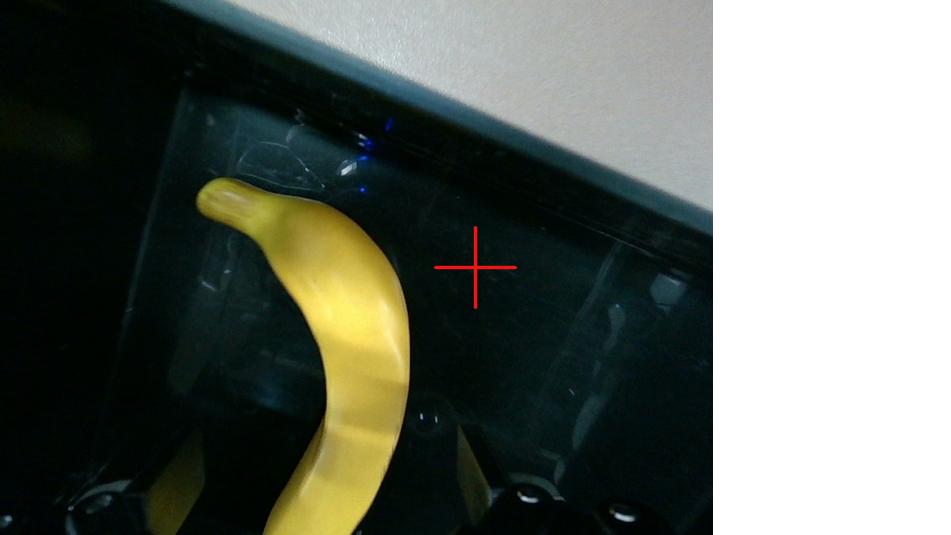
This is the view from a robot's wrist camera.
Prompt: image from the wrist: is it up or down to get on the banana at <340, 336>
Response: up

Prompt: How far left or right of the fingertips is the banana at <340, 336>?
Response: 0.3 centimeters right

